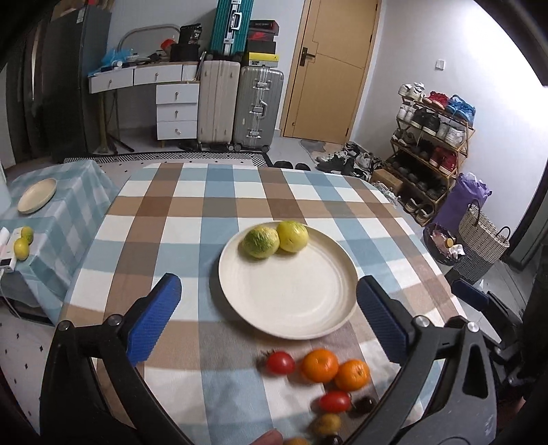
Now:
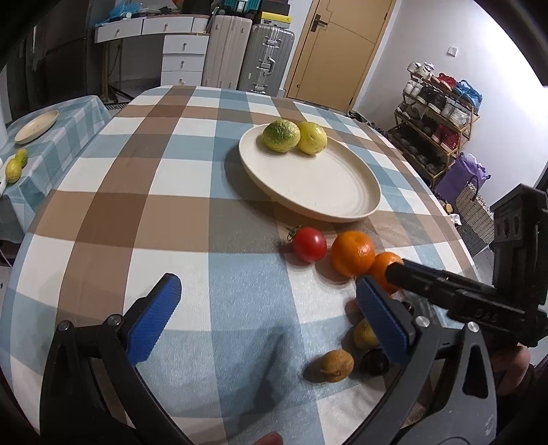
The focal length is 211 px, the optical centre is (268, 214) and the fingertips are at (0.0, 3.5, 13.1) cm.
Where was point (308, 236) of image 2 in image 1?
[278, 360]
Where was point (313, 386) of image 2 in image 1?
out of view
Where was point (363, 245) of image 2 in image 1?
[325, 364]
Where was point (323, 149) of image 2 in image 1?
[305, 245]
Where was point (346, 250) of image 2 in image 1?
[310, 368]
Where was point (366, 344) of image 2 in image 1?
[323, 433]
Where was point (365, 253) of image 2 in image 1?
[327, 369]
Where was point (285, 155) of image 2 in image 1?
[266, 261]
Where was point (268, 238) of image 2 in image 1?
[247, 357]
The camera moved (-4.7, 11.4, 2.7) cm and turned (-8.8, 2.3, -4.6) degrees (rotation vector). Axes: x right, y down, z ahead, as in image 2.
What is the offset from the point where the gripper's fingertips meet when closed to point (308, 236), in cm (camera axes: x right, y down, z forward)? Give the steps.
In image 1: (278, 360)
Lens distortion: too large to triangulate
Estimated depth ≈ 19.2 cm
Right of the camera = (x - centre x) · depth / focal length = (308 - 268) · 19.2 / 211 = 3.6 cm
Down from the camera = (y - centre y) · depth / focal length = (236 - 214) · 19.2 / 211 = 2.0 cm
Offset = (right, down, depth) - fingertips = (3.6, 2.0, 19.2) - (0.0, 3.5, 13.1) = (3.6, -1.5, 6.1) cm
Is that point where the fingertips would close? no
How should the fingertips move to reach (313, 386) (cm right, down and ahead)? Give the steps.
In image 1: out of view, so can't triangulate
Estimated depth ≈ 12.3 cm
Right of the camera ≈ 3.6 cm
Down from the camera ≈ 13.7 cm
Offset = (right, down, depth) - fingertips = (3.6, 13.7, 12.3) - (0.0, 3.5, 13.1) = (3.6, 10.2, -0.8) cm
Is that point where the fingertips would close? no
